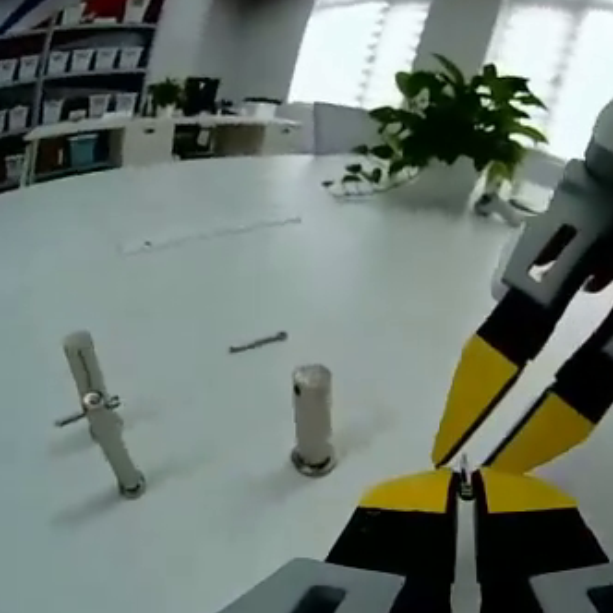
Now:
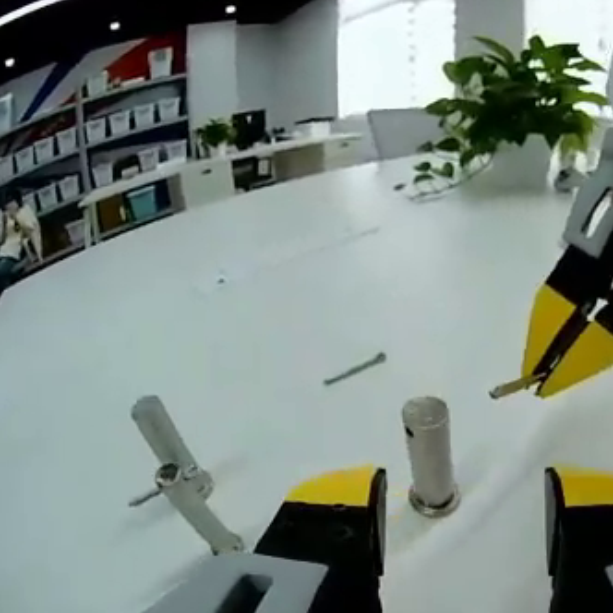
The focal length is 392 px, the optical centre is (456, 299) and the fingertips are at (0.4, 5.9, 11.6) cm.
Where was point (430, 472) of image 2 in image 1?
[311, 434]
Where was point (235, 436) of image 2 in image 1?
[147, 383]
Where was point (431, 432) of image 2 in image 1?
[314, 394]
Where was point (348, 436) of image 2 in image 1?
[246, 400]
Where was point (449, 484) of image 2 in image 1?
[327, 447]
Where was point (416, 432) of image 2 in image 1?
[303, 395]
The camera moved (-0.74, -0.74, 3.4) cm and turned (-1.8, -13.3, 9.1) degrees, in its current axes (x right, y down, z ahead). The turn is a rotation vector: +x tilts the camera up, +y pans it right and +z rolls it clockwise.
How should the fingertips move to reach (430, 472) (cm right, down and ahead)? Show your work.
Match in image 1: (311, 434)
Lens distortion: noticeable, but triangulation still works here
Without the rotation = (311, 434) rotated by (1.8, 13.3, -9.1) degrees = (429, 427)
Disparity in y = 427 - 472 = -45 px
Pixels from centre = 427 - 299 = 128 px
Depth = (focal length * move down - pixels from centre * move ahead) / disparity = (392 * (-0.74) - 128 * 3.4) / (-45) = (-290.08 - 435.2) / (-45) = -725.28 / (-45) = 16.1 cm
Right of the camera: about -1.2 cm
Down from the camera: about 7.6 cm
Offset = (right, down, depth) - fingertips = (-1.2, 7.6, 16.1) - (0.4, 5.9, 11.6) = (-1.6, 1.7, 4.5) cm
Between the fingers? no
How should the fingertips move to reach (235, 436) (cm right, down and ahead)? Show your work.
Match in image 1: (147, 383)
Lens distortion: too large to triangulate
Estimated depth: about 21.3 cm
Right of the camera: about -14.3 cm
Down from the camera: about 8.9 cm
Offset = (right, down, depth) - fingertips = (-14.3, 8.9, 21.3) - (0.4, 5.9, 11.6) = (-14.7, 3.0, 9.7) cm
Between the fingers? no
